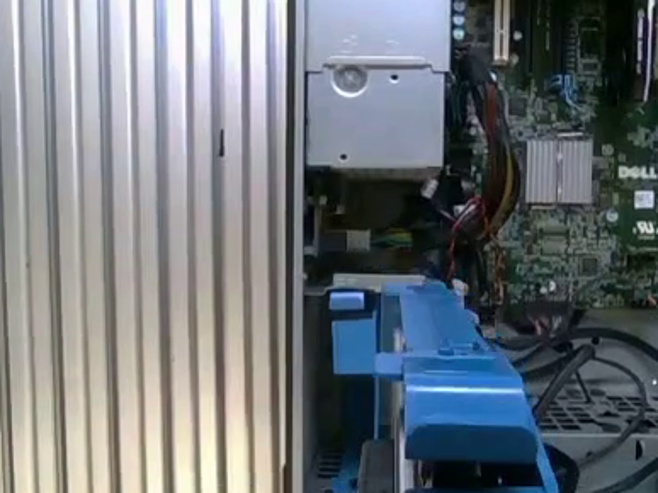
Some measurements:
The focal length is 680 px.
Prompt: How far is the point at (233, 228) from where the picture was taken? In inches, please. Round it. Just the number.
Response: 19

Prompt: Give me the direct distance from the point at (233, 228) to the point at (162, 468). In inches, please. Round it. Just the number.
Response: 7

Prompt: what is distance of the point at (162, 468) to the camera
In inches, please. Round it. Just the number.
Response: 19

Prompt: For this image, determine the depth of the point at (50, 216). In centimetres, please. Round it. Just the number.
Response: 50

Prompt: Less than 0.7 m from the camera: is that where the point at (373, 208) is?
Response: yes

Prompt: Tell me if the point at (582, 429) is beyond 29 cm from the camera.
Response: yes

